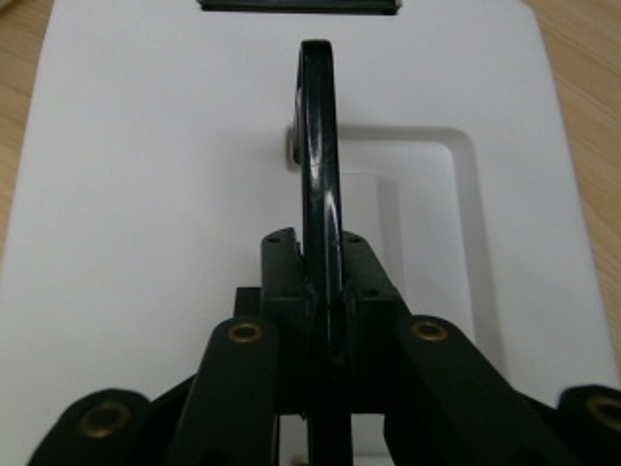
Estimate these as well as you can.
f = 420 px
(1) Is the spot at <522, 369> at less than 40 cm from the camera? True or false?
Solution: True.
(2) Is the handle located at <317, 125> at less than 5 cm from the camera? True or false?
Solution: False.
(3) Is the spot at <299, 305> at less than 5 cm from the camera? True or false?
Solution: False.
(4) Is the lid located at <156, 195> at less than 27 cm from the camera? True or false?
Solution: True.
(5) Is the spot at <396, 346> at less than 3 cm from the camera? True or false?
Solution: False.
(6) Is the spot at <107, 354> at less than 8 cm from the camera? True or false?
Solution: False.
